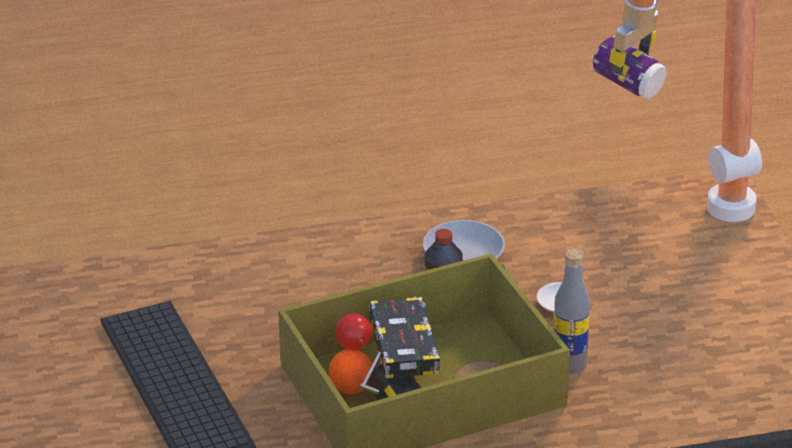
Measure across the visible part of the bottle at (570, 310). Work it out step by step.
Actual size ~ 5.8 cm
Endpoints: (554, 310), (588, 312)
Apparent size = sqrt((588 - 554)**2 + (312 - 310)**2) = 34 px
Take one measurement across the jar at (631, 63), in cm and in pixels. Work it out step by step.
Actual size ~ 7.9 cm
Endpoints: (619, 85), (639, 50)
Apparent size = sqrt((639 - 619)**2 + (85 - 50)**2) = 40 px
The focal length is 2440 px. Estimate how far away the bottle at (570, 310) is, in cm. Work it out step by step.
Distance = focal length * actual size / apparent size = 2440 * 5.8 / 34 = 416.2 cm
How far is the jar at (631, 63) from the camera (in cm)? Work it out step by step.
Distance = focal length * actual size / apparent size = 2440 * 7.9 / 40 = 481.9 cm
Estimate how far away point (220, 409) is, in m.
4.077
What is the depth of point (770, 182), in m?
6.014
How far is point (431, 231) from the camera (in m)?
4.467
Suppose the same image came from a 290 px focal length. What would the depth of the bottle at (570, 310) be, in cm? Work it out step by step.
Distance = focal length * actual size / apparent size = 290 * 5.8 / 34 = 49.5 cm
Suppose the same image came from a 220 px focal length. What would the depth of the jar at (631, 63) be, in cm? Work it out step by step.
Distance = focal length * actual size / apparent size = 220 * 7.9 / 40 = 43.5 cm
